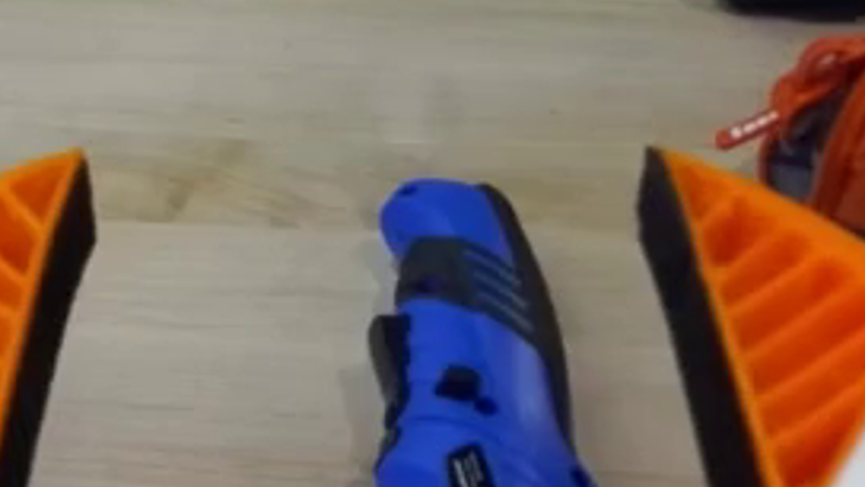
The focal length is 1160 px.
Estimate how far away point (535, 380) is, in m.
0.309
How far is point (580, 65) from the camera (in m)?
0.473
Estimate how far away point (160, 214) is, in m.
0.408
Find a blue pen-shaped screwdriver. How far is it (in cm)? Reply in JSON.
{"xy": [465, 421], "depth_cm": 29.3}
